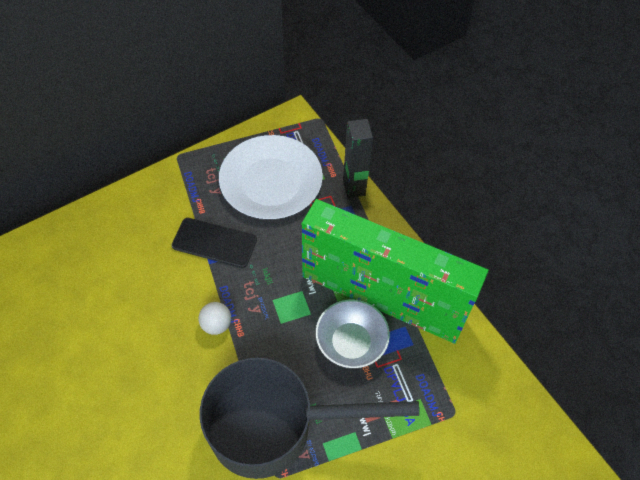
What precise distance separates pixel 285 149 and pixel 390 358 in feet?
1.606

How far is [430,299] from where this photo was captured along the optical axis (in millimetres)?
1145

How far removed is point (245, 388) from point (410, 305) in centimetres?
31.4

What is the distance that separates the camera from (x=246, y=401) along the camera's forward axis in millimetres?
1171

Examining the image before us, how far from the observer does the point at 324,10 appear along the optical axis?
103.59 inches

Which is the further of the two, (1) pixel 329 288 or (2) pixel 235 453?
(1) pixel 329 288

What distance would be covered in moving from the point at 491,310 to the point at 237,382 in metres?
1.042

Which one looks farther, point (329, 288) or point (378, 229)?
point (329, 288)

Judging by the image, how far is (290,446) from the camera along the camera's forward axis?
44.63 inches

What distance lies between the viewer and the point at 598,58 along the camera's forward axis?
252.3 centimetres

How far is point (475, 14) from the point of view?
8.636 ft

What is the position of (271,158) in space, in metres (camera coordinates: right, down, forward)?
(-0.100, -0.168, 1.434)

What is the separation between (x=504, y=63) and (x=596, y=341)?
107.6 centimetres

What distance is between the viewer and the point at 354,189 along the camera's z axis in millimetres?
1367

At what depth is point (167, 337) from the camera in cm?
123.4

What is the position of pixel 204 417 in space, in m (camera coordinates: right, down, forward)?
(-0.181, 0.279, 1.093)

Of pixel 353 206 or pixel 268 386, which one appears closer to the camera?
pixel 268 386

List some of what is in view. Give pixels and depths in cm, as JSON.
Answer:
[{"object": "box", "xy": [357, 157], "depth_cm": 128.0}, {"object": "ball", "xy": [214, 318], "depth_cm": 119.4}]
